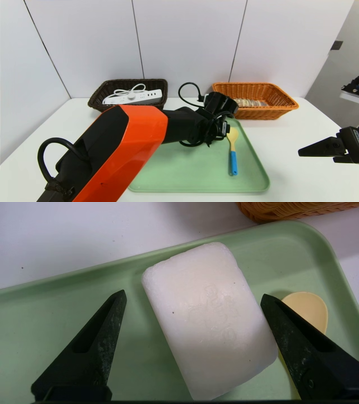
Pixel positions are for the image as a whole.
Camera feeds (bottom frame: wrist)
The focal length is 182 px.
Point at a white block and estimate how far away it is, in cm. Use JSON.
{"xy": [209, 319], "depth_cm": 10.1}
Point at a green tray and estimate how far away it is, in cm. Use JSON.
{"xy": [50, 314], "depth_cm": 12.2}
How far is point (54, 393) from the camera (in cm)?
5.8
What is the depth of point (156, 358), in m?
0.12
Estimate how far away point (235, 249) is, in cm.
14.3
